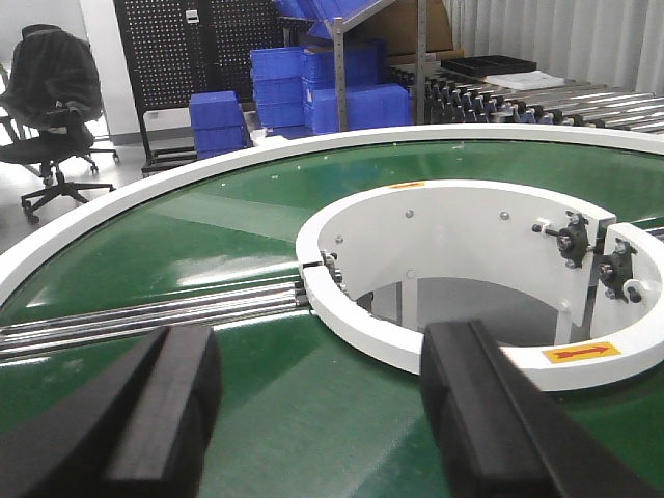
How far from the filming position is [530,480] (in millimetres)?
75

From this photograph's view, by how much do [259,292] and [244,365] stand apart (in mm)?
189

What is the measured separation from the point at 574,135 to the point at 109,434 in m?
1.61

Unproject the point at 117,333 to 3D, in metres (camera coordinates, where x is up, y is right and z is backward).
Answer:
(-0.158, -0.298, -0.761)

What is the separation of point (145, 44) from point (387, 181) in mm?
3479

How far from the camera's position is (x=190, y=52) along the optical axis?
419.4cm

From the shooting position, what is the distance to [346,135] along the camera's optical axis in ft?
5.39

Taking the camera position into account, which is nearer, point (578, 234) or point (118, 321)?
point (118, 321)

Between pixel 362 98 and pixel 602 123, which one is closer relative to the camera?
pixel 602 123

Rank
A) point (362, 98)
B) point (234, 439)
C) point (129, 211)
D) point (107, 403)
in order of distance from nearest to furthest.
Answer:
point (107, 403) < point (234, 439) < point (129, 211) < point (362, 98)

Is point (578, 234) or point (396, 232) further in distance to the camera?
point (396, 232)

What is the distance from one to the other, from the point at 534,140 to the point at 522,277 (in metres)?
0.61

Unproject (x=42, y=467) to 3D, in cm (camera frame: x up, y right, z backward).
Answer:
(-3.4, -3.9, -7.2)

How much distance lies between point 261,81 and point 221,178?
2.17m

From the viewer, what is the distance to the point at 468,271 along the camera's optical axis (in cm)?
117.7

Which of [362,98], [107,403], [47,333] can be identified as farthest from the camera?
[362,98]

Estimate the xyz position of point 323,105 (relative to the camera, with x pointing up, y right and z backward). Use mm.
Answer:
(597, 18, -2517)

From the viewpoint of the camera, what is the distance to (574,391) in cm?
58.7

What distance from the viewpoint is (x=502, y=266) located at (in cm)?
112.3

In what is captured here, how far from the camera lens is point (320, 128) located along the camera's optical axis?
2.57 metres

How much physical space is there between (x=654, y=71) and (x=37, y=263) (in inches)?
97.91

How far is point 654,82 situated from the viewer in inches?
88.93

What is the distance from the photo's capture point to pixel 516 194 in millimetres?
1069
